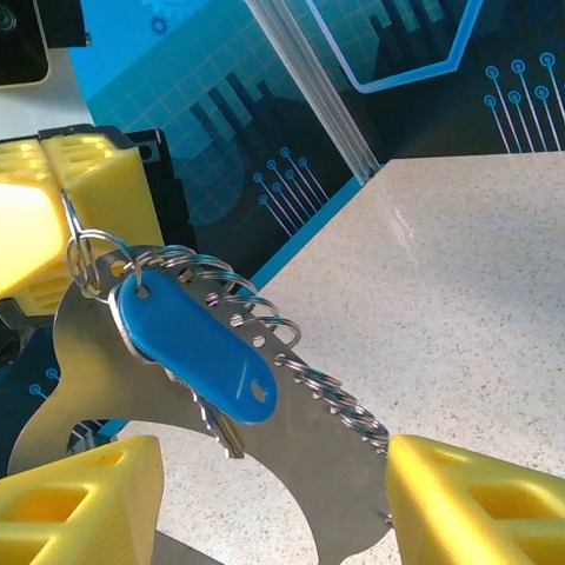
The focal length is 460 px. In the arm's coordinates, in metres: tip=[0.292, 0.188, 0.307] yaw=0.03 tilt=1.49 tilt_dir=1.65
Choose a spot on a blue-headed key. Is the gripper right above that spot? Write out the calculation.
Blue-headed key: pixel (194, 347)
Going straight down, the gripper lands: below the picture
Gap right in the picture: about -0.014 m
Gap up in the picture: about 0.029 m
Picture right, in the arm's axes = (cos(yaw), sin(yaw)) = (cos(0.03), sin(0.03)) = (1.000, 0.030)
Picture up, in the arm's axes = (-sin(yaw), cos(yaw)) = (-0.030, 1.000)
Move = gap right * picture right + gap up * picture up = -0.014 * (1.000, 0.030) + 0.029 * (-0.030, 1.000) = (-0.015, 0.029) m
New position = tip + move = (0.292, 0.188) + (-0.015, 0.029) = (0.277, 0.217) m
Distance to move = sqrt((-0.015)^2 + 0.029^2) = 0.033 m
Lined up (within 0.02 m)? 0.033 >= 0.02, so no
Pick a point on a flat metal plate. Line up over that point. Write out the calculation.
Flat metal plate: pixel (100, 353)
Going straight down, the gripper lands: below the picture
Gap right in the picture: about -0.039 m
Gap up in the picture: about 0.033 m
Picture right, in the arm's axes = (cos(yaw), sin(yaw)) = (cos(0.03), sin(0.03)) = (1.000, 0.030)
Picture up, in the arm's axes = (-sin(yaw), cos(yaw)) = (-0.030, 1.000)
Move = gap right * picture right + gap up * picture up = -0.039 * (1.000, 0.030) + 0.033 * (-0.030, 1.000) = (-0.040, 0.032) m
New position = tip + move = (0.292, 0.188) + (-0.040, 0.032) = (0.252, 0.220) m
Distance to move = sqrt((-0.040)^2 + 0.032^2) = 0.051 m
Lined up to begin with (within 0.02 m)? 0.051 >= 0.02, so no
